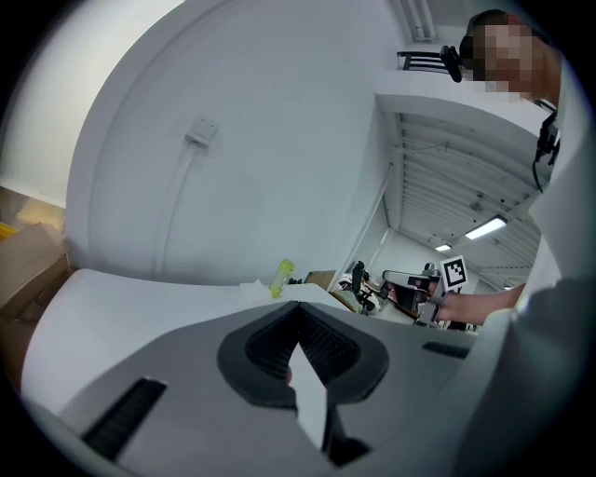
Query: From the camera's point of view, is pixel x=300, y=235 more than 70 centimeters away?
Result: Yes
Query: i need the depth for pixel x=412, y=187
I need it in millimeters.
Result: 2252 millimeters
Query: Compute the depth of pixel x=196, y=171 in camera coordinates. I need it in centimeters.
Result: 37.9 centimeters
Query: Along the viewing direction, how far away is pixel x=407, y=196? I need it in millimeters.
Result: 2643 millimeters
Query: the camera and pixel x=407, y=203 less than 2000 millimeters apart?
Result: No
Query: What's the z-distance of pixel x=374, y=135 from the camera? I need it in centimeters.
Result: 105.3 centimeters
